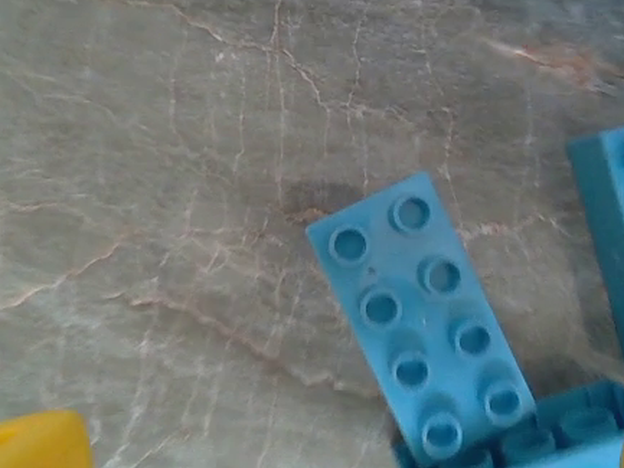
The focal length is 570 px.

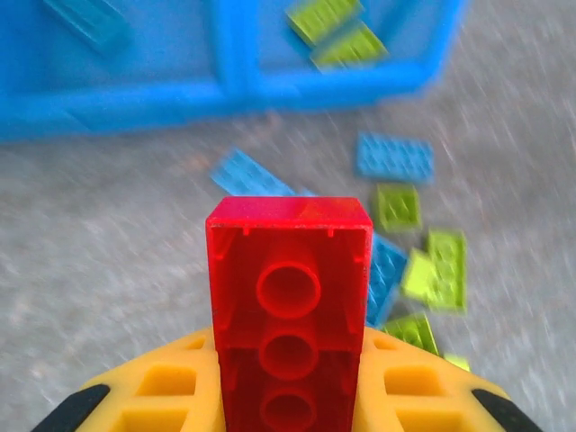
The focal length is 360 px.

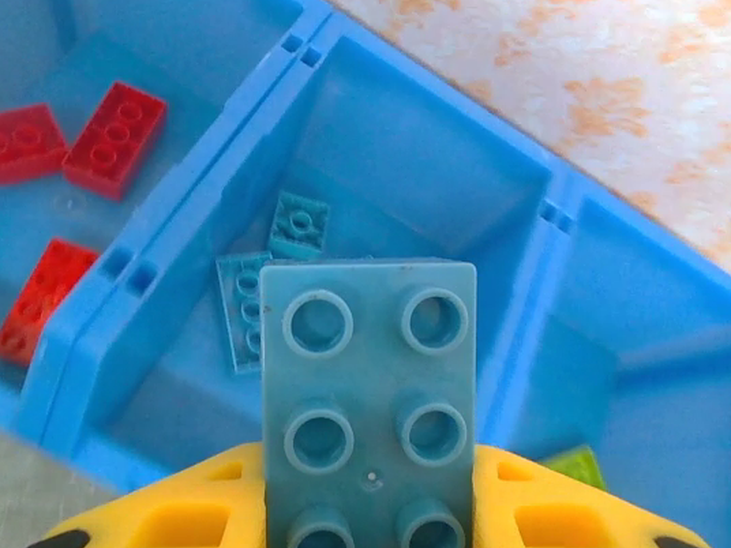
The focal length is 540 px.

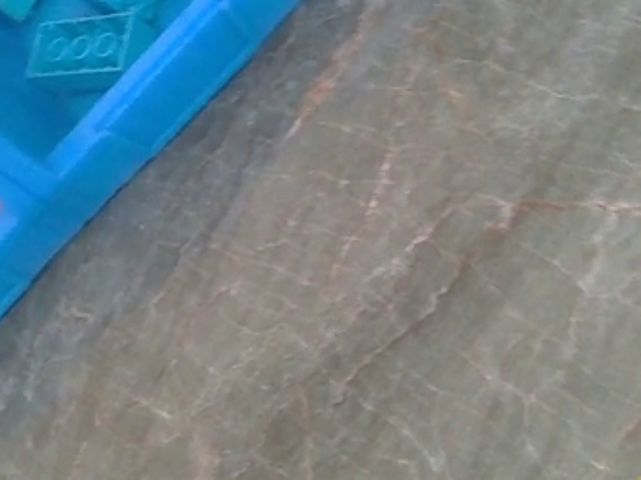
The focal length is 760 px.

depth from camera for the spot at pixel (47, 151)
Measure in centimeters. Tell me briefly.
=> Estimated at 33 centimetres.
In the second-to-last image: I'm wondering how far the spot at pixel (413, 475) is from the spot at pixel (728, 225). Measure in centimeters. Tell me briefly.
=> 40 centimetres
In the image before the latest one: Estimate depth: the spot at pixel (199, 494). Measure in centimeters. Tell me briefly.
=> That's 7 centimetres.
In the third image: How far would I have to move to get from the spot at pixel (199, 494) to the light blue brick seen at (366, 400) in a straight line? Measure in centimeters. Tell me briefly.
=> About 3 centimetres apart.
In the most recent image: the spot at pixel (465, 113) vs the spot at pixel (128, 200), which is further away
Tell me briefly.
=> The spot at pixel (128, 200) sits farther back.
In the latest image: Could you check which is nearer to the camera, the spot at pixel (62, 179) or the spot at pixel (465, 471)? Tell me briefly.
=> The spot at pixel (465, 471) is nearer the lens.
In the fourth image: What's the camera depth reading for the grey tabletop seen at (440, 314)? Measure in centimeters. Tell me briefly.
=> Roughly 29 centimetres.
